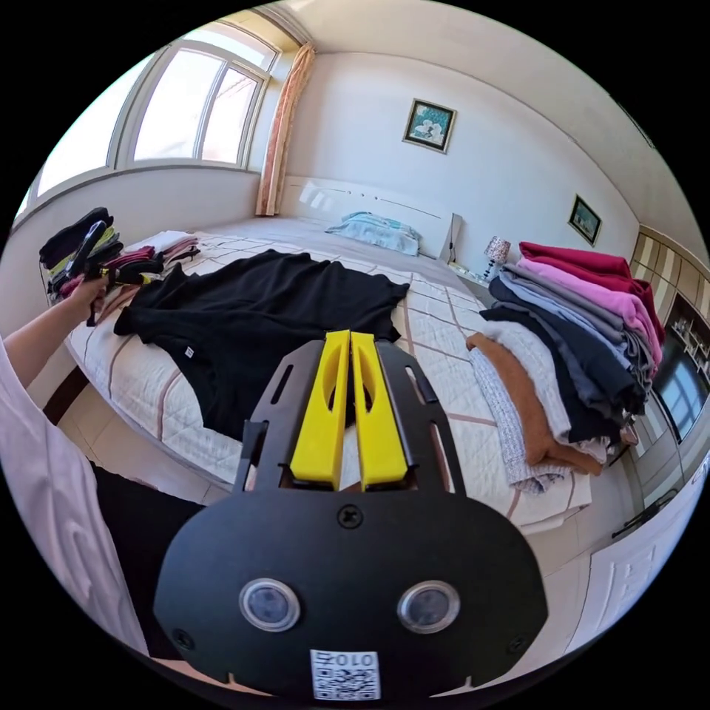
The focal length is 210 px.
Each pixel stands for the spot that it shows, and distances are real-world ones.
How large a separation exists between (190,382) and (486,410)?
1.758ft

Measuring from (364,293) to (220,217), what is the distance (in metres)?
1.791

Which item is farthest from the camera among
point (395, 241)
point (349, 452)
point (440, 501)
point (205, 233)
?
point (395, 241)

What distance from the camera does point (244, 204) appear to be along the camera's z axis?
155.7 centimetres

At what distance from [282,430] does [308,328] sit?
1.172ft

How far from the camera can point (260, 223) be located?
150.8 cm

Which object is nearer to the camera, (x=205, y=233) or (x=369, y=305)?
(x=369, y=305)

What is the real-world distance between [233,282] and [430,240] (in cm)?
214.3

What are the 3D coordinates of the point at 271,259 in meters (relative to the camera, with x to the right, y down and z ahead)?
(-0.337, -0.409, 0.734)

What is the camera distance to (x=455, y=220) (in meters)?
1.788

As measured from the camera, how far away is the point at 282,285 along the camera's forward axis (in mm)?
564

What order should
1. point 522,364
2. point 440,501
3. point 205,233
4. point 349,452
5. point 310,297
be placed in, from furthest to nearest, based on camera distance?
point 205,233
point 310,297
point 522,364
point 349,452
point 440,501

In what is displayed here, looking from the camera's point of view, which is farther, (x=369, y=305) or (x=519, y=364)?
(x=369, y=305)

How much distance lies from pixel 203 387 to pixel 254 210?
238.7 cm

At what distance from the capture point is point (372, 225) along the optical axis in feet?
5.467

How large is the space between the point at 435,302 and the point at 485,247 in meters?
1.931

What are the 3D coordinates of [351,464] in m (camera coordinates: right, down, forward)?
(-0.005, 0.126, 0.239)

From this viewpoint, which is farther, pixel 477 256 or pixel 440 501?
pixel 477 256

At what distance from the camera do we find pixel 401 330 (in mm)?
527

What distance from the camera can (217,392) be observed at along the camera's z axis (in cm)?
27.1

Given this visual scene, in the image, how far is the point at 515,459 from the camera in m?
0.253

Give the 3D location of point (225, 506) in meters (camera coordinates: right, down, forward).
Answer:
(-0.036, 0.040, 0.043)

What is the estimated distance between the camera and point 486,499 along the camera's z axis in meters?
0.235
